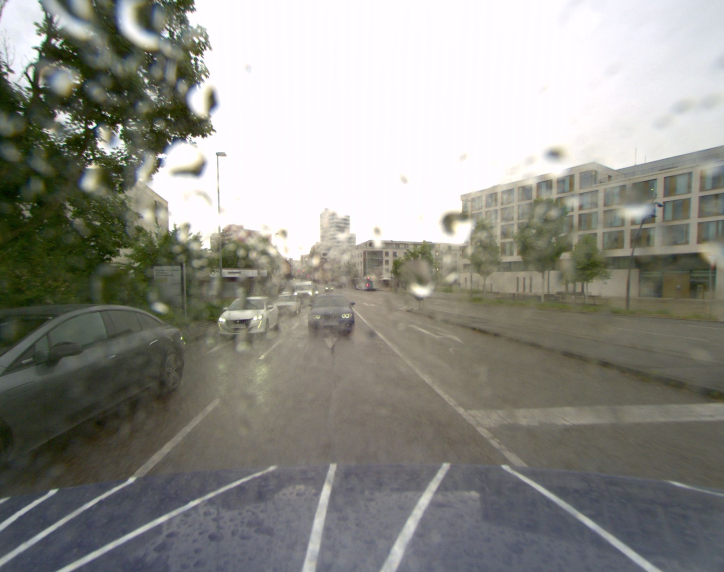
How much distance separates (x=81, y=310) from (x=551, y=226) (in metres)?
27.1

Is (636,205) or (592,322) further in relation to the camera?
(636,205)

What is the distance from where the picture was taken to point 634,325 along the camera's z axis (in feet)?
43.3

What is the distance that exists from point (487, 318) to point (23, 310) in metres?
16.2

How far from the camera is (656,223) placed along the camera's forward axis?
4978cm

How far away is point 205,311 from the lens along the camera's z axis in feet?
48.3

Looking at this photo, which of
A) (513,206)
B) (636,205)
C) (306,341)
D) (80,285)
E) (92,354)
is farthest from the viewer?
(513,206)

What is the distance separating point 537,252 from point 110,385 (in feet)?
88.9

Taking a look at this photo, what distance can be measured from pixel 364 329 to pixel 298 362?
18.0ft

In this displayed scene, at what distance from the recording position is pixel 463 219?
74276mm

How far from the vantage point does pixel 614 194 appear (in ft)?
176

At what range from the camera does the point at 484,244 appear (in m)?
32.9

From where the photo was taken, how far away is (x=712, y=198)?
45.9 meters

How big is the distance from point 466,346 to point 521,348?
4.18ft

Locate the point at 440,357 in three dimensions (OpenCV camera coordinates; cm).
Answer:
(177, 166, 789)

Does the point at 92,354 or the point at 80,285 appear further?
the point at 80,285

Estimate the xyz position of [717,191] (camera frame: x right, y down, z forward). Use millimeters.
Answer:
(43345, -11458, 45625)

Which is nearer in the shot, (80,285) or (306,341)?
(80,285)

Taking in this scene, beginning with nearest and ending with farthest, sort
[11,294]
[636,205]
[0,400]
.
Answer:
[0,400], [11,294], [636,205]

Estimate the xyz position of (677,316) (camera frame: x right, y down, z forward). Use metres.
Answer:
(14.59, 1.46, 16.96)

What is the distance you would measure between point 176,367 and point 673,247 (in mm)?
62047

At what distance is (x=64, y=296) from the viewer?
740 centimetres

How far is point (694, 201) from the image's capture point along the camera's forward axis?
154 ft
